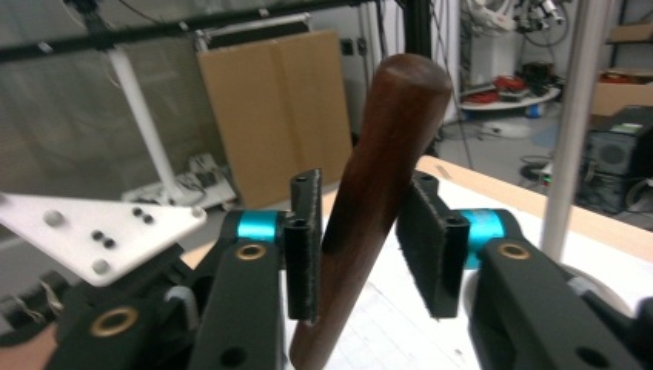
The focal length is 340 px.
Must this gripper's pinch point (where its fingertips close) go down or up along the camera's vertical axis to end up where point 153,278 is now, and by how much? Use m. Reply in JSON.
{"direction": "down", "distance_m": 0.041}

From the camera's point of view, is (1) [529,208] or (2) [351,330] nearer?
(2) [351,330]

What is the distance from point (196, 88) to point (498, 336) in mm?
2459

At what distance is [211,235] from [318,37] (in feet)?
4.009

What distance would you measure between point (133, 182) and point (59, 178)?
0.407 metres

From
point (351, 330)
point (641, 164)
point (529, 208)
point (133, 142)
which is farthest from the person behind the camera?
point (133, 142)

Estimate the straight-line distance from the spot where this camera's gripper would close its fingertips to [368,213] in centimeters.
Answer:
2.0

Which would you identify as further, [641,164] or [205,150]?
[205,150]

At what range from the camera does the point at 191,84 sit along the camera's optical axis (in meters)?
2.228

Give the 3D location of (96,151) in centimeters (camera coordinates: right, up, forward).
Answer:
(-148.2, 21.0, 214.2)

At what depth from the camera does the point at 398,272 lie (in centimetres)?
42.2

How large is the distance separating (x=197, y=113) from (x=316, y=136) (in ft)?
2.941

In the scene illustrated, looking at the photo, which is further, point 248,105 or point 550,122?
point 550,122

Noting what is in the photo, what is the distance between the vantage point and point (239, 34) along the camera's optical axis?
1.826 meters

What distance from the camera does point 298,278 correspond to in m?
0.080

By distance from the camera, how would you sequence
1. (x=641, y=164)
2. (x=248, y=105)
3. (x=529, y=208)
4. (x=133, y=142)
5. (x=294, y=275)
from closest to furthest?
(x=294, y=275)
(x=529, y=208)
(x=641, y=164)
(x=248, y=105)
(x=133, y=142)

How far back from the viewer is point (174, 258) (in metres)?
0.177

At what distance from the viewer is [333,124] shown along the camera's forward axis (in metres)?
2.040

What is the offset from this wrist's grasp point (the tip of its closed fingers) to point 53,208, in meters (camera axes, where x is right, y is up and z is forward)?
(-0.137, -0.005, 0.044)

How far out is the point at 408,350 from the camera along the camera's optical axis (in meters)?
0.322

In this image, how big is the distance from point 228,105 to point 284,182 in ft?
1.822

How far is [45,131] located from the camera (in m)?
1.989

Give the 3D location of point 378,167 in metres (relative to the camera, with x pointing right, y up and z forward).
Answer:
(0.013, 0.004, 0.087)

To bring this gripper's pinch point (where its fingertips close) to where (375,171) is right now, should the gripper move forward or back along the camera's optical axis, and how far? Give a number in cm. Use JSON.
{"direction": "back", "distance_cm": 2.5}

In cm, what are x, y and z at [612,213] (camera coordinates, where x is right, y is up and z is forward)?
(125.4, -12.7, 145.7)

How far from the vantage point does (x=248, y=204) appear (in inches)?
79.25

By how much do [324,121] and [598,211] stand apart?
1.432 m
